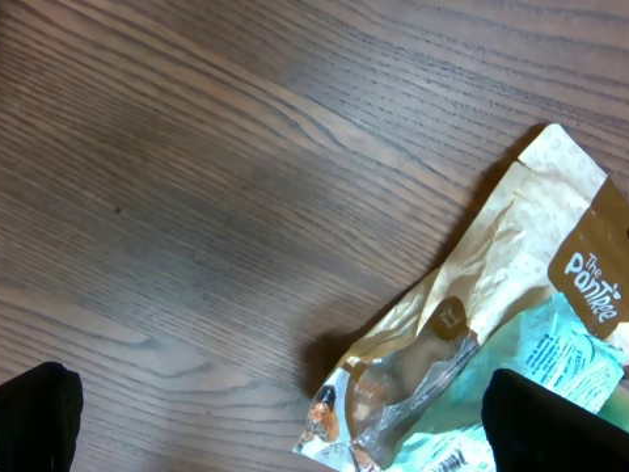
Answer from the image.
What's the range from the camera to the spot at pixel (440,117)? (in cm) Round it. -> 23 centimetres
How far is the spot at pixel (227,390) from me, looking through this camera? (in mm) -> 262 millimetres
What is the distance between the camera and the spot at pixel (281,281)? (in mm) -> 245 millimetres
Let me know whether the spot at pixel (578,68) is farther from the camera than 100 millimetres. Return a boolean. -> True
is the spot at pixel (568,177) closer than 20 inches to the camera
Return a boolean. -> True
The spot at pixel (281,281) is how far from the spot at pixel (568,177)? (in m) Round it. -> 0.16 metres
